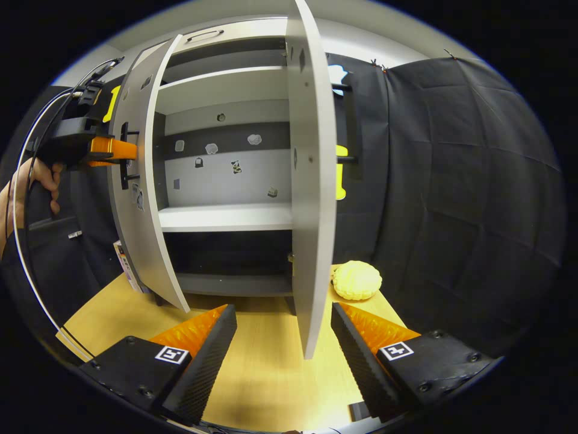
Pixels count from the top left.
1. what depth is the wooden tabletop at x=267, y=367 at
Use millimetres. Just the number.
303
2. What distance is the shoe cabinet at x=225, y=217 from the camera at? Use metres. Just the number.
0.465
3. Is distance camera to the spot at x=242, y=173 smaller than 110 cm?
yes
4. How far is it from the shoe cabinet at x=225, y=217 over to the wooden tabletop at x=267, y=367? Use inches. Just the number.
16.9
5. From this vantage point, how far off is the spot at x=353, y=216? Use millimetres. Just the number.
926
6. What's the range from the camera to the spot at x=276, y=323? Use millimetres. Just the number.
462
